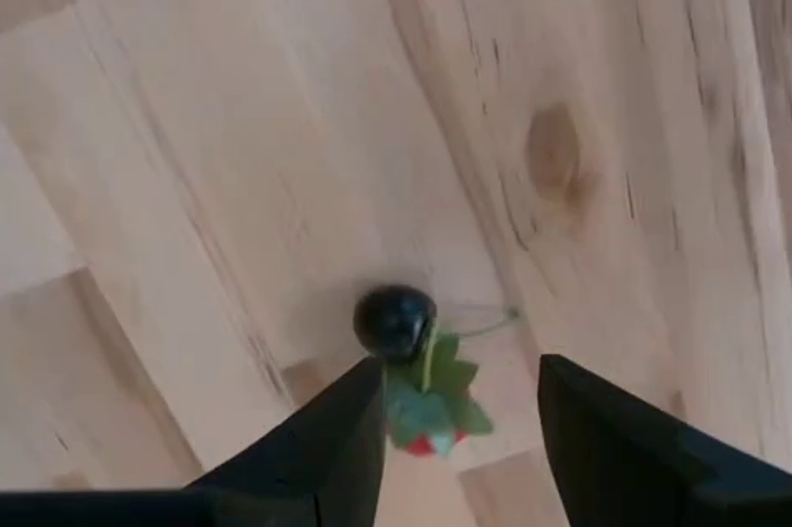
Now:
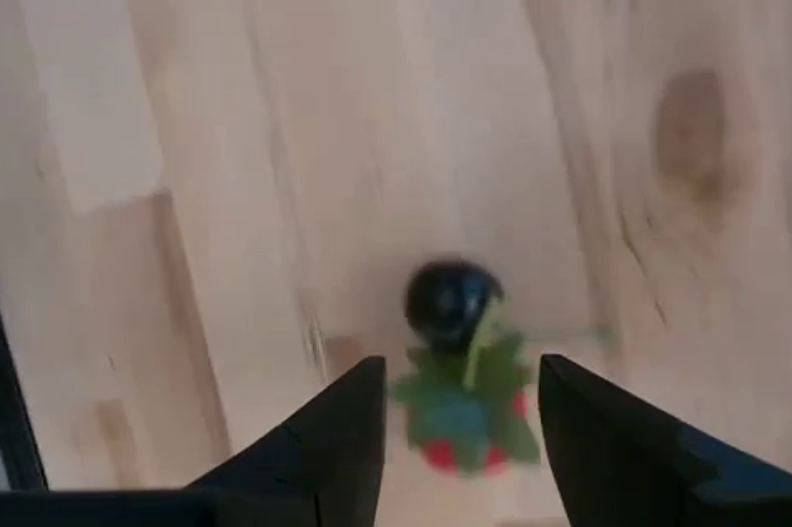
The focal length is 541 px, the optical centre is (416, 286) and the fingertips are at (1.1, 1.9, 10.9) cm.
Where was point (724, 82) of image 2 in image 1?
[572, 110]
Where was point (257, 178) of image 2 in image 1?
[180, 241]
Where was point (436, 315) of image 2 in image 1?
[385, 333]
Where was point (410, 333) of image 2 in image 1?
[364, 352]
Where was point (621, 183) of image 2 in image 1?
[509, 199]
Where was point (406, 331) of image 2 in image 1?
[361, 351]
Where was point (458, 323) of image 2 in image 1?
[407, 338]
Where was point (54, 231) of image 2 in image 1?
out of view
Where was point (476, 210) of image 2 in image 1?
[396, 241]
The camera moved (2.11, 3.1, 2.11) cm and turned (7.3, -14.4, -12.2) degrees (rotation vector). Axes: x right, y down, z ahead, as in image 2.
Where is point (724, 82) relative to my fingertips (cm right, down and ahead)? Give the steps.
Match in image 1: (572, 110)
Lens distortion: small
With the camera's turn undone = (572, 110) rotated by (-7.3, 14.4, 12.2) degrees = (757, 222)
Parallax in y = 222 − 82 = 140 px
Pixels from centre = 222 − 286 = -64 px
Depth = (focal length × move down − pixels from centre × move ahead) ÷ parallax = (541 × 3.1 − (-64) × 2.11) ÷ 140 = (1677.1 − (-135.04)) ÷ 140 = 1812.14 ÷ 140 = 12.9 cm
Right of the camera = (x − centre x) × depth ÷ focal length = (724 − 416) × 12.9 ÷ 541 = 7.3 cm
Down from the camera = (y − centre y) × depth ÷ focal length = (82 − 286) × 12.9 ÷ 541 = -4.9 cm
Offset = (right, down, depth) − fingertips = (7.3, -4.9, 12.9) − (1.1, 1.9, 10.9) = (6.2, -6.8, 2.0) cm
Between the fingers? no
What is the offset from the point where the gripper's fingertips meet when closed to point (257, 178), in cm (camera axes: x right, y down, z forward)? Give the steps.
Match in image 1: (180, 241)
Lens distortion: small
With the camera's turn undone = (180, 241) rotated by (-7.3, 14.4, 12.2) degrees = (335, 279)
Parallax in y = 279 − 178 = 101 px
Pixels from centre = 279 − 286 = -7 px
Depth = (focal length × move down − pixels from centre × move ahead) ÷ parallax = (541 × 3.1 − (-7) × 2.11) ÷ 101 = (1677.1 − (-14.77)) ÷ 101 = 1691.87 ÷ 101 = 16.8 cm
Right of the camera = (x − centre x) × depth ÷ focal length = (257 − 416) × 16.8 ÷ 541 = -4.9 cm
Down from the camera = (y − centre y) × depth ÷ focal length = (178 − 286) × 16.8 ÷ 541 = -3.4 cm
Offset = (right, down, depth) − fingertips = (-4.9, -3.4, 16.8) − (1.1, 1.9, 10.9) = (-6.0, -5.3, 5.9) cm
Between the fingers? no
